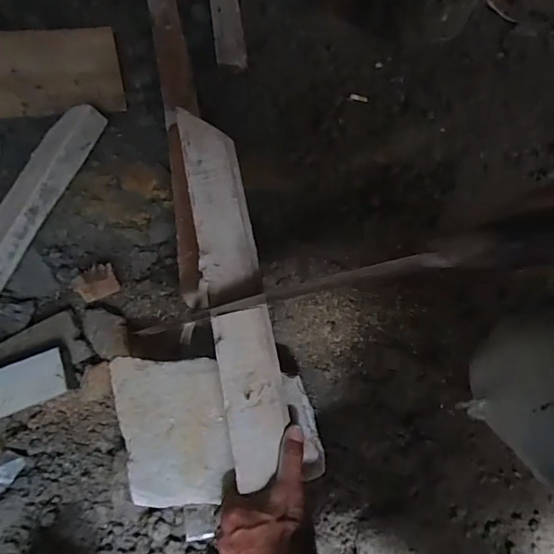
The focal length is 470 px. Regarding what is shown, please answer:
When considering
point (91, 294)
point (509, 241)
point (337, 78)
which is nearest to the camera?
point (509, 241)

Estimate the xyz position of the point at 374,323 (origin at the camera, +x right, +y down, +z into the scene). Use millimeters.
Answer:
(130, 60, 634)

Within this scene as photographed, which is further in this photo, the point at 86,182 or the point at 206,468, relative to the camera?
the point at 86,182

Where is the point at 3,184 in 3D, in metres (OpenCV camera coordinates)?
(-0.410, -0.140, 0.710)

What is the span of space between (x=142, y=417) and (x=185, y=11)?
29.04 inches

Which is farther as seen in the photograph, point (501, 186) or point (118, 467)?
point (501, 186)

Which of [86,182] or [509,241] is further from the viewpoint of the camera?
[86,182]

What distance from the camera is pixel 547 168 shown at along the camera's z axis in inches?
28.73

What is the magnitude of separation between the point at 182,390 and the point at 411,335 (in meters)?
0.300

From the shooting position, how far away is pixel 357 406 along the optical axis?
585mm

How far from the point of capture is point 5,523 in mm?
555

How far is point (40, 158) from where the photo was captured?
676mm

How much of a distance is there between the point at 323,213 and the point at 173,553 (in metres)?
0.464

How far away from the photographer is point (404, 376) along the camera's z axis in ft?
1.980

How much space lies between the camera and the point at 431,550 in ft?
1.730

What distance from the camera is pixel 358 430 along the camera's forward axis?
0.573 metres

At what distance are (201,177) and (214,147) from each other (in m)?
0.041

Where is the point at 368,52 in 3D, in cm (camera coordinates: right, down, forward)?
(17.0, -41.8, 84.4)

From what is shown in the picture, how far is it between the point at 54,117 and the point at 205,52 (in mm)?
279

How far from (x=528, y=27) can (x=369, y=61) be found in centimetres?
33.3

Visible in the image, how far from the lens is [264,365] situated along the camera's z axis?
49.3 centimetres

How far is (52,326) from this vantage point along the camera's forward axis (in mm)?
644

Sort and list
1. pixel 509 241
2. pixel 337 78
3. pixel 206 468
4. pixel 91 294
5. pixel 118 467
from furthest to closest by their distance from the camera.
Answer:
pixel 337 78
pixel 91 294
pixel 118 467
pixel 206 468
pixel 509 241
